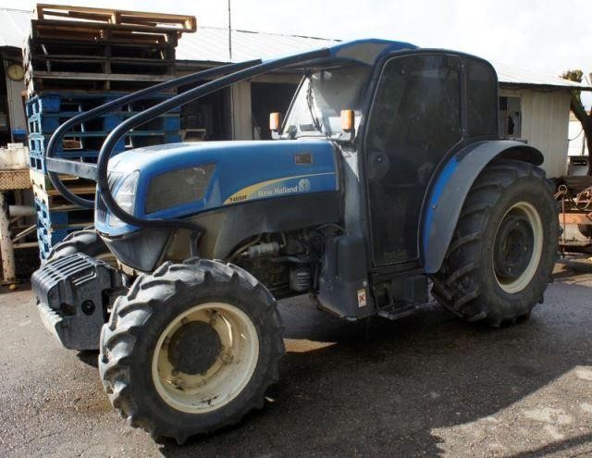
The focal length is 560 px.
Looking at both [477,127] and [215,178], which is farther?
[477,127]

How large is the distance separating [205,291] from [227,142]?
3.83ft

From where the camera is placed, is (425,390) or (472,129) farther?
(472,129)

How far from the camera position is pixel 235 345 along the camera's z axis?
10.6 feet

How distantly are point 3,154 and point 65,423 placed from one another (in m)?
4.44

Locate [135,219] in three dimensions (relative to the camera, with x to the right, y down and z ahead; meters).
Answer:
(-0.89, -0.05, 3.12)

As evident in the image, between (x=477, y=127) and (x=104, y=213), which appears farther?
(x=477, y=127)

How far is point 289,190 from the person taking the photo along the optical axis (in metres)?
3.69

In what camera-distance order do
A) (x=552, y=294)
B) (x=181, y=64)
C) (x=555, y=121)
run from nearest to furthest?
(x=552, y=294) < (x=181, y=64) < (x=555, y=121)

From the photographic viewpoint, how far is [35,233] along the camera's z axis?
7918 mm

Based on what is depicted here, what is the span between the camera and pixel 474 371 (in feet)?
12.5

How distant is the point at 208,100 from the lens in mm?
12000

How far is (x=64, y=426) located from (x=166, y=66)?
13.9 ft

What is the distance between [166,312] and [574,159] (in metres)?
17.6

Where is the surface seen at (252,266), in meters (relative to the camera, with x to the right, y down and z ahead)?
(-0.29, 0.26, 3.82)

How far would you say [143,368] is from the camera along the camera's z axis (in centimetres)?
282

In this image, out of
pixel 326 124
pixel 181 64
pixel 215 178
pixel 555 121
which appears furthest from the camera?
pixel 555 121

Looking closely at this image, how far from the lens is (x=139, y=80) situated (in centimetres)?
602

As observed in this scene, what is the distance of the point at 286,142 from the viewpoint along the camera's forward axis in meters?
3.71

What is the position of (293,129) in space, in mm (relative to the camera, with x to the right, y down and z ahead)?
(-18, -777, 4410)

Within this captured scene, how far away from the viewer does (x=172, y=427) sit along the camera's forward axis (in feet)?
9.55

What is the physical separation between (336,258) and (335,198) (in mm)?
427

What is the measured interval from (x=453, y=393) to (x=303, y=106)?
2.37m
